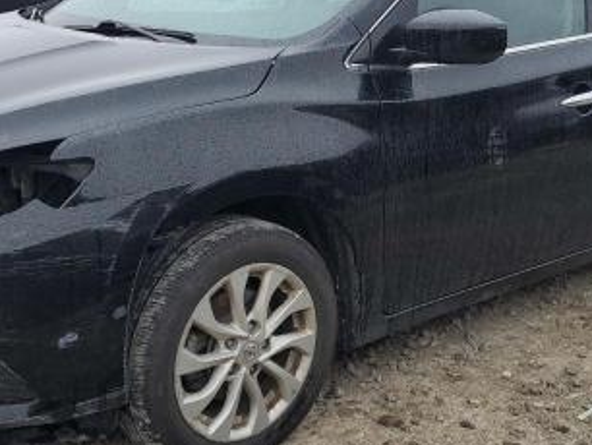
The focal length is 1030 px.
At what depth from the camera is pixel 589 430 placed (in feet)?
11.1

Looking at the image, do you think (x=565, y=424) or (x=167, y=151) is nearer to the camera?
(x=167, y=151)

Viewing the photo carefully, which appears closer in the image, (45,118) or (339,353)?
(45,118)

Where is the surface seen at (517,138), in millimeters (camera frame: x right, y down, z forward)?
(767, -292, 3588)

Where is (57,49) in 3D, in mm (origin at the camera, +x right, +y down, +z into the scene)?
(-756, -548, 3236)

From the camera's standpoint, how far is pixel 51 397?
267 cm

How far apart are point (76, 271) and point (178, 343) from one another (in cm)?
36

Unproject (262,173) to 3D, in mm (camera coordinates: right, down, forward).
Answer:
(-96, -140, 2911)

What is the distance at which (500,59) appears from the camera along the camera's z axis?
11.7 ft

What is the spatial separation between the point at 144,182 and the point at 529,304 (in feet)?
7.34

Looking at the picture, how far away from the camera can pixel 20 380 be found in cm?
261

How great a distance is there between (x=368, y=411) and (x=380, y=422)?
8 centimetres

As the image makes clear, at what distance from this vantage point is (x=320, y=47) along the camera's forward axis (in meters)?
3.14

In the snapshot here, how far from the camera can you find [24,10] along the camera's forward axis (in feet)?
13.6

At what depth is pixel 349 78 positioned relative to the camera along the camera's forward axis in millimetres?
3156

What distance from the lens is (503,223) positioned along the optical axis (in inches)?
143

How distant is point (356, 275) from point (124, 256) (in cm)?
86

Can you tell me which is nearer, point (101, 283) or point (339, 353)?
point (101, 283)

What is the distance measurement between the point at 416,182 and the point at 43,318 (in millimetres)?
1305

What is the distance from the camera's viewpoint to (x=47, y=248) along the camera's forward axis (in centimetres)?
255

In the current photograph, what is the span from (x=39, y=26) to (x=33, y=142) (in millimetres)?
1220
